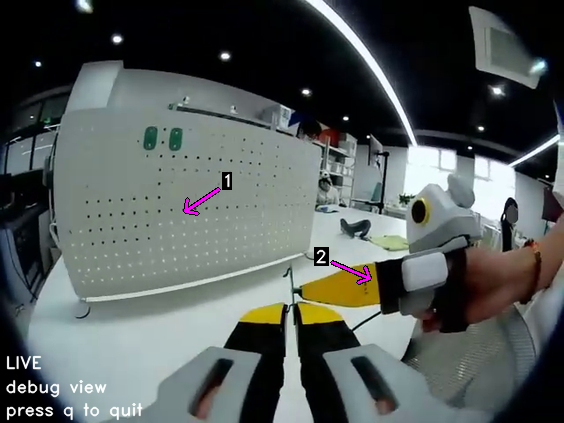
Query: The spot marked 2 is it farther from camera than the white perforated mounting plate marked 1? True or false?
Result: false
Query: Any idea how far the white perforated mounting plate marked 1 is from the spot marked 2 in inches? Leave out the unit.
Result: 14
